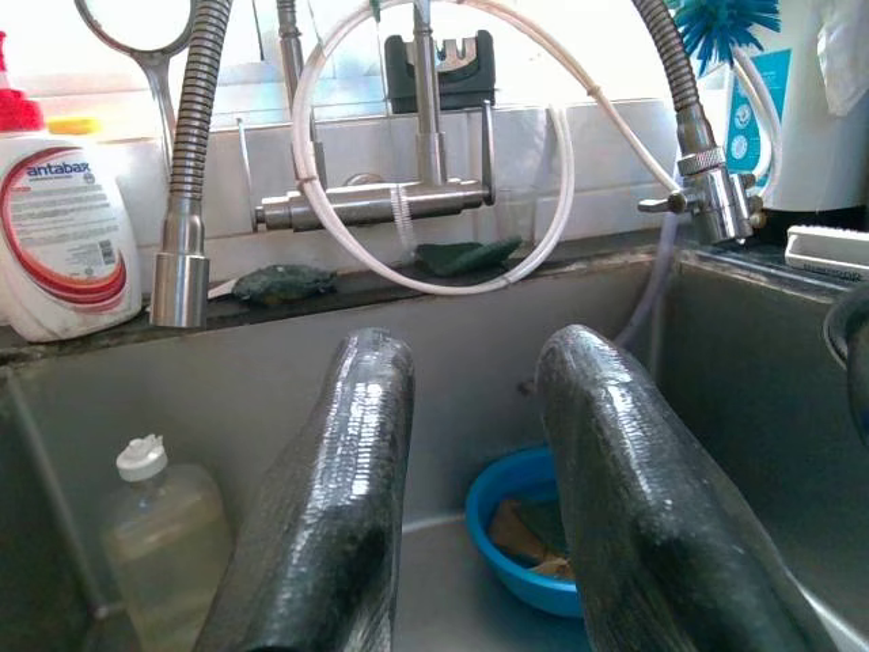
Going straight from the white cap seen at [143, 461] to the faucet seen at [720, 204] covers 377 mm.
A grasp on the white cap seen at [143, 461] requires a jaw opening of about 30 mm.
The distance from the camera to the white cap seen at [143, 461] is 335 mm.
